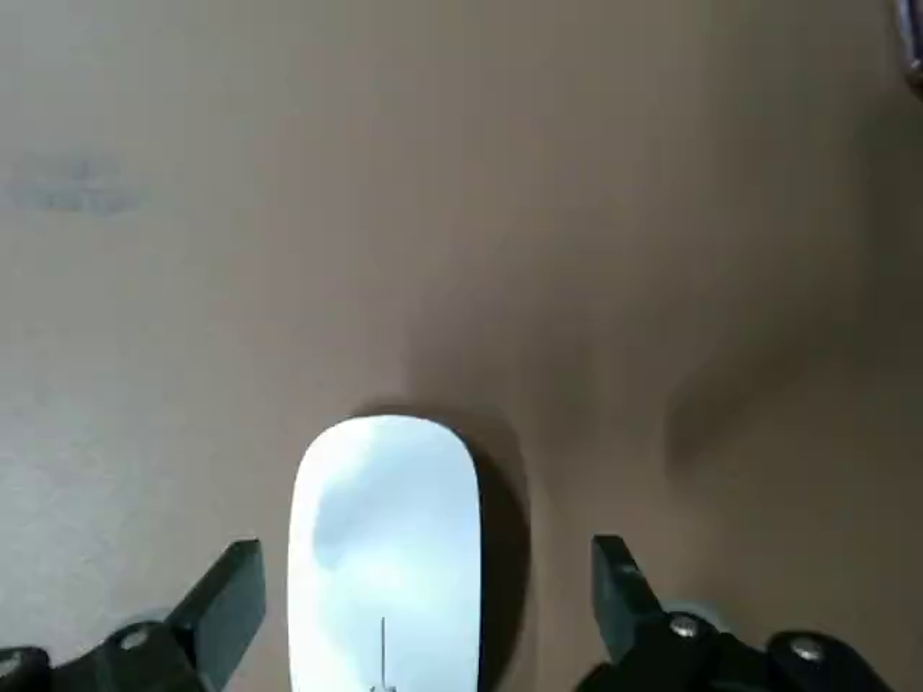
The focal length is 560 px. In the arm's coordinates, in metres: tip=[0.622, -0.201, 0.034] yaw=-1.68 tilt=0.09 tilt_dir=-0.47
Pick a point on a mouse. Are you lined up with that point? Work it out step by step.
Mouse: pixel (385, 541)
Spot straight below the gripper: (433, 532)
Error right in the picture ~ -0.014 m
Error up in the picture ~ -0.002 m
Picture right, in the arm's axes = (cos(yaw), sin(yaw)) = (cos(-1.68), sin(-1.68)) = (-0.109, -0.994)
Picture up, in the arm's axes = (-sin(yaw), cos(yaw)) = (0.994, -0.109)
Move = error right * picture right + error up * picture up = -0.014 * (-0.109, -0.994) + (-0.002) * (0.994, -0.109) = (0.000, 0.014) m
New position = tip + move = (0.622, -0.201) + (0.000, 0.014) = (0.622, -0.187) m
Distance to move = sqrt(0.000**2 + 0.014**2) = 0.014 m
Lined up (within 0.02 m)? 0.014 < 0.02, so yes
